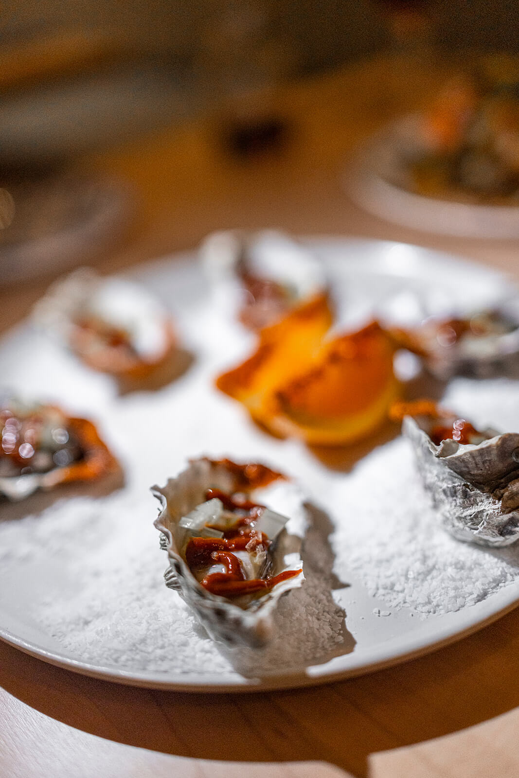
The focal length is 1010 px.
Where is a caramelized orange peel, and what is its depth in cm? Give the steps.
Pixel: (316, 379)
Endpoints: (218, 379), (397, 382)
Span in the image = sqrt((397 - 218)^2 + (382 - 379)^2) = 179 px
Actual span: about 8.2 cm
Depth = focal length * actual span / span in the image = 1010 * 8.2 / 179 = 46.3 cm
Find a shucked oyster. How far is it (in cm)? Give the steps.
Pixel: (231, 544)
Endpoints: (217, 462), (248, 644)
Span in the image = sqrt((248 - 217)^2 + (644 - 462)^2) = 185 px
Actual span: about 6.8 cm
Depth = focal length * actual span / span in the image = 1010 * 6.8 / 185 = 37.1 cm
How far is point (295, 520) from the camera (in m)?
0.392
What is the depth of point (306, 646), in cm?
34.9
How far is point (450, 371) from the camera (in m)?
0.469
